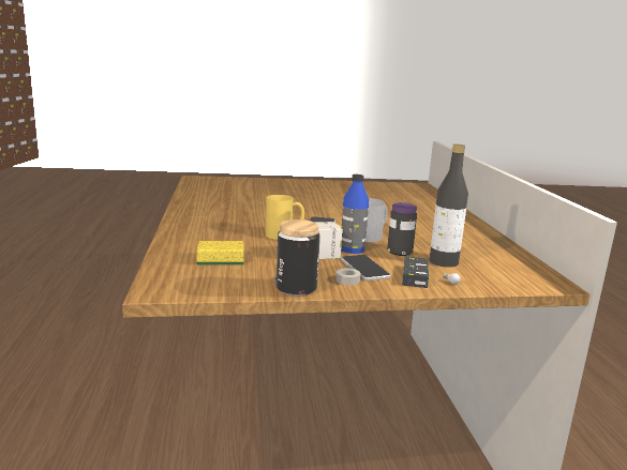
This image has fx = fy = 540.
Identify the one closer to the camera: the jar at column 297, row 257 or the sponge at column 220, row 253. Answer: The jar sits closer.
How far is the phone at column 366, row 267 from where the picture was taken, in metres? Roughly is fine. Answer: Around 1.3m.
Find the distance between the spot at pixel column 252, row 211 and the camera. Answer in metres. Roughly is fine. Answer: Close to 1.7m.
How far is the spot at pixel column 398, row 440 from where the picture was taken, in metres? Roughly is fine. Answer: The camera is 1.8m from the spot at pixel column 398, row 440.
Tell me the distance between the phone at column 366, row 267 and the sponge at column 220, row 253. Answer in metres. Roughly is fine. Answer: That's roughly 0.3m.
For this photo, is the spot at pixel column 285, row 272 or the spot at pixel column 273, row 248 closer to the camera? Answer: The closer one is the spot at pixel column 285, row 272.
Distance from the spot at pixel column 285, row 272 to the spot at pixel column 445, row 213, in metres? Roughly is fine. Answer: I'd say 0.4m.
